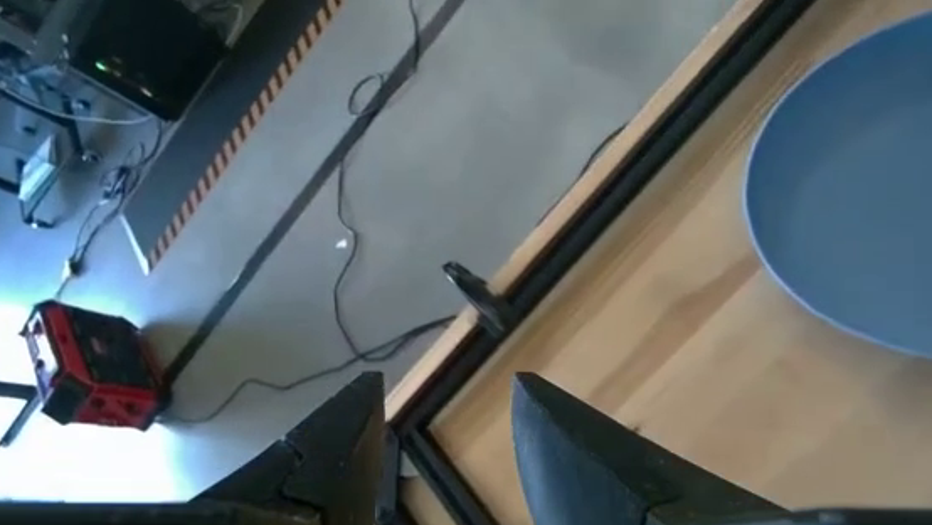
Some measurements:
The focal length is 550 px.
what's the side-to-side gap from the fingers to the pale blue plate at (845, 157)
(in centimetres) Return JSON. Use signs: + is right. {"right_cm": 25.5}
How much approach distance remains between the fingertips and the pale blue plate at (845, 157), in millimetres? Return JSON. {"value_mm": 241}
